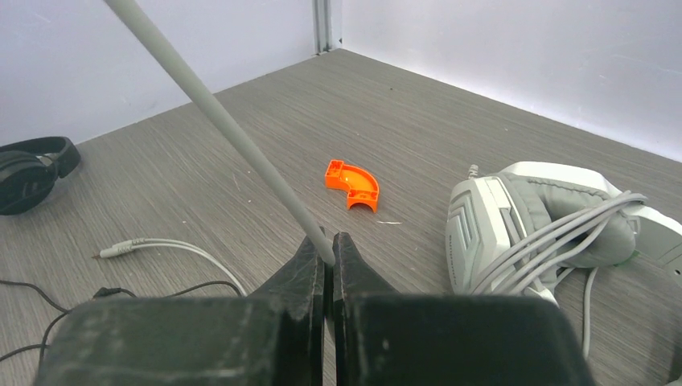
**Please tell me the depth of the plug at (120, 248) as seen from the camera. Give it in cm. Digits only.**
34.1

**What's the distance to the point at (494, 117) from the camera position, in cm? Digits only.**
52.0

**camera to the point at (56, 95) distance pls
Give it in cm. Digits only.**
53.3

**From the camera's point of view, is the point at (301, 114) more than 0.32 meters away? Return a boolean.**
True

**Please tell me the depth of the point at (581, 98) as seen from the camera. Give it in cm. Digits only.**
49.7

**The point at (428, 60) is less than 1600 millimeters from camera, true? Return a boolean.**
True

